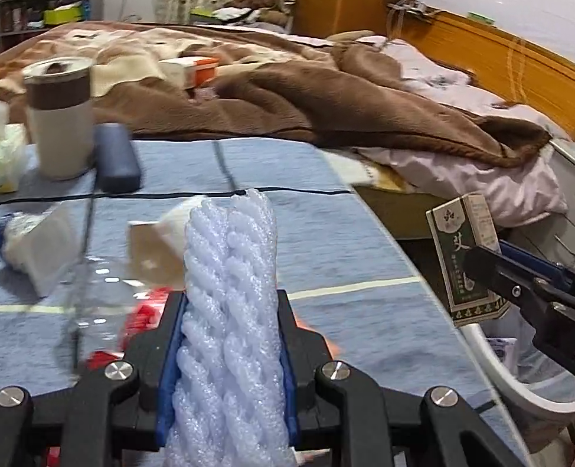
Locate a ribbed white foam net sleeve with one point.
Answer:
(228,333)

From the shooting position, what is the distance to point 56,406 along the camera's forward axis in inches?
2.43

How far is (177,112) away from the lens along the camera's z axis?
2.011ft

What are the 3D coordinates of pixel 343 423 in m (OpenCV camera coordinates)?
(0.013, 0.038, 0.066)

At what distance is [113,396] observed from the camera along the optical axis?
0.214ft

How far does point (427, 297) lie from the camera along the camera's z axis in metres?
0.34

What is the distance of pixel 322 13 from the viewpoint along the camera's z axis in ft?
6.51

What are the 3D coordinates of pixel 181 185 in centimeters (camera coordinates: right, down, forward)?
(-12.0, -5.5, 39.9)

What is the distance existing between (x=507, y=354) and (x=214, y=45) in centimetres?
126.1

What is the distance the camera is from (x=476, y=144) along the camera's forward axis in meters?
0.83

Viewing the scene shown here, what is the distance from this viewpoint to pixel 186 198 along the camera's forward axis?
385 mm

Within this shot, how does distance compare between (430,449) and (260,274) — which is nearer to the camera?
(430,449)

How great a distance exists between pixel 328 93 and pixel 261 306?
0.74 meters

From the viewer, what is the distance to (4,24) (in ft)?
4.92

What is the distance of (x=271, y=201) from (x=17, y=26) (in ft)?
7.76

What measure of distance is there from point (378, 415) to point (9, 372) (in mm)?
246

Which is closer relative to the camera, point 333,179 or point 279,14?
point 333,179

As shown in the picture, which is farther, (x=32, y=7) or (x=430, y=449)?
(x=32, y=7)
